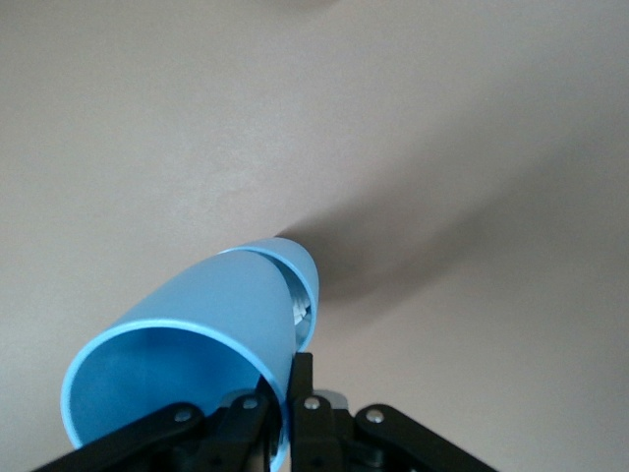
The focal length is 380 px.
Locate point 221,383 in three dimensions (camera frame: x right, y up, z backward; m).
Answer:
(-0.046, -0.071, -0.184)

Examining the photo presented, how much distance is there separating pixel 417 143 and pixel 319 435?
25.2 cm

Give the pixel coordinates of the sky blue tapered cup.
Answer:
(198, 340)

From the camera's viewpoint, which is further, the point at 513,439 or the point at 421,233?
the point at 513,439

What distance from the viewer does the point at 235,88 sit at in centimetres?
30.5

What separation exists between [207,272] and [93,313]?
265 millimetres

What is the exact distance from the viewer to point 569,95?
0.28 m

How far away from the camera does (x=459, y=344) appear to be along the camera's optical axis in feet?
1.08

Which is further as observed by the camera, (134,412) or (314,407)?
(134,412)

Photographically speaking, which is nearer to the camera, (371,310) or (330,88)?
(330,88)

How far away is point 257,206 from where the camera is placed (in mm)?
322

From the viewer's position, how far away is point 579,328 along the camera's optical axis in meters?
0.32

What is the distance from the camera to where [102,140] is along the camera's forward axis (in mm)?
322

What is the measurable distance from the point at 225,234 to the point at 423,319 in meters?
0.18

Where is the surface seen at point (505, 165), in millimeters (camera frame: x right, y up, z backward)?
(149, 57, -298)

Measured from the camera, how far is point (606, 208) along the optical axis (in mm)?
297

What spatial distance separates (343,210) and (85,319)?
263mm

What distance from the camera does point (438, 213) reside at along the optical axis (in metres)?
0.31
